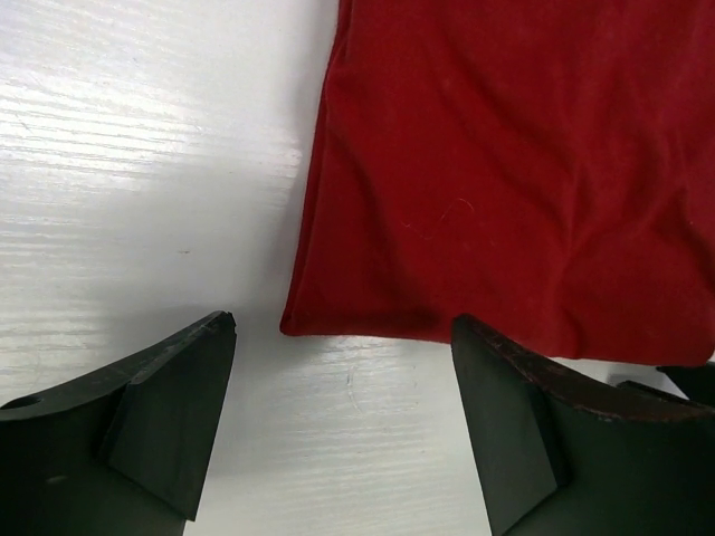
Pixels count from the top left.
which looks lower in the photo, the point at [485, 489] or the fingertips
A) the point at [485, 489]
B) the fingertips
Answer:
A)
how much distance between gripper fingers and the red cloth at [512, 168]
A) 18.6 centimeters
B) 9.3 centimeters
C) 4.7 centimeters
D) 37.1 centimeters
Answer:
B)
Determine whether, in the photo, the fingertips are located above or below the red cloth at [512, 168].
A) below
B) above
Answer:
A)
